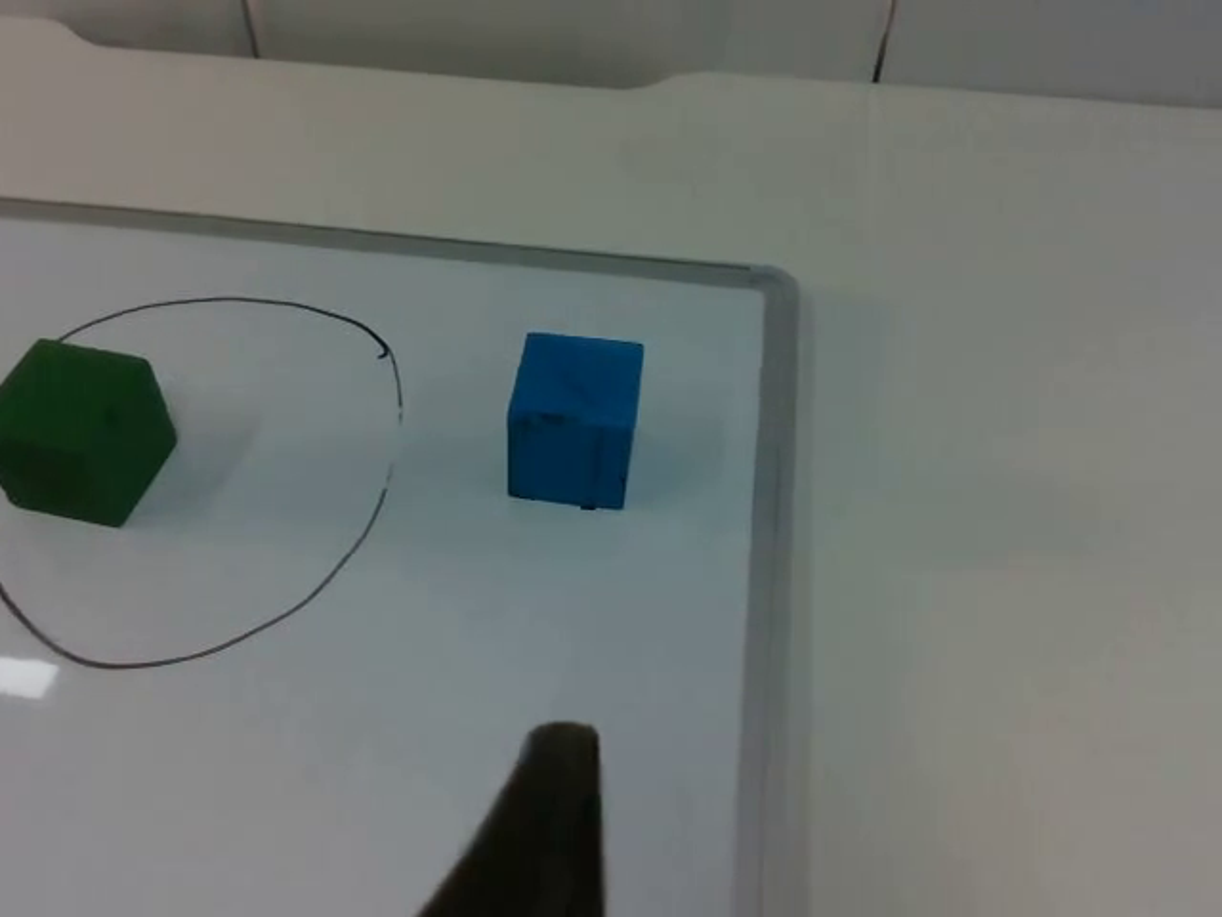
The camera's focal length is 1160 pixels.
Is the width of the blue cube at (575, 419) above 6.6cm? no
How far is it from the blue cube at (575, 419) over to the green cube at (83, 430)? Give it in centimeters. 18.5cm
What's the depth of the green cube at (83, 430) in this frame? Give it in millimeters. 441mm
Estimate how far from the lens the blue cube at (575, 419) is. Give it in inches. 17.8in
